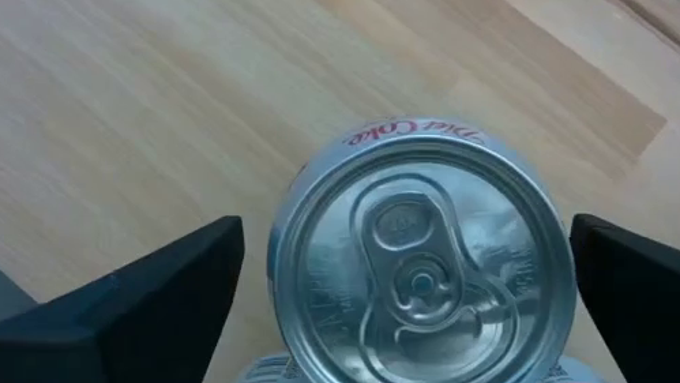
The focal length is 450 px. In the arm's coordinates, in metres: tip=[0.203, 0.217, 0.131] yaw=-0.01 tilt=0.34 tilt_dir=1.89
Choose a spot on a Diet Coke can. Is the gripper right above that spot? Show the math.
Diet Coke can: at (419, 278)
Spot straight below the gripper: (412, 241)
Offset right in the picture: about 0.002 m
Offset up in the picture: about -0.004 m
Picture right, in the arm's axes = (cos(yaw), sin(yaw)) = (cos(-0.01), sin(-0.01)) = (1.000, -0.010)
Picture up, in the arm's axes = (-sin(yaw), cos(yaw)) = (0.010, 1.000)
Move = offset right * picture right + offset up * picture up = 0.002 * (1.000, -0.010) + (-0.004) * (0.010, 1.000) = (0.002, -0.004) m
Goal = tip + move = (0.203, 0.217) + (0.002, -0.004) = (0.205, 0.213) m
Length of the move = sqrt(0.002^2 + (-0.004)^2) = 0.004 m
Lined up (within 0.02 m)? 0.004 < 0.02, so yes
